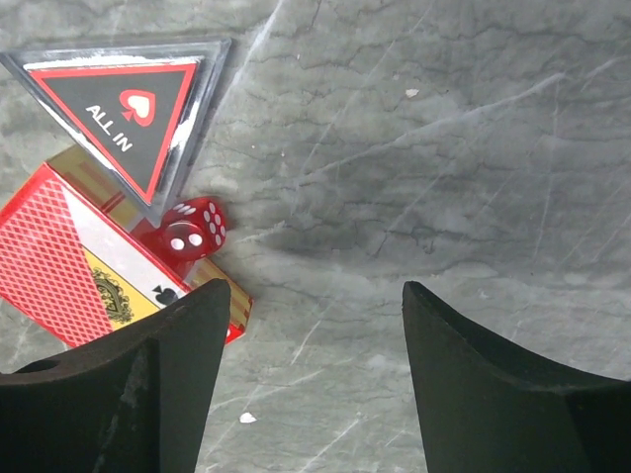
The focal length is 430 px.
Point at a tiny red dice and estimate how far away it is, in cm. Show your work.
Position in the image: (192, 228)
Opposite edges: (161, 239), (224, 220)
Size in pixels = √((224 − 161)² + (239 − 220)²) = 66 px
True size ≈ 2.4 cm
Depth = focal length × true size ÷ size in pixels = 430 × 2.4 ÷ 66 = 15.6 cm
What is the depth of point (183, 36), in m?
0.134
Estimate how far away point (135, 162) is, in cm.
14.7
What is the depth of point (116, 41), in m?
0.136
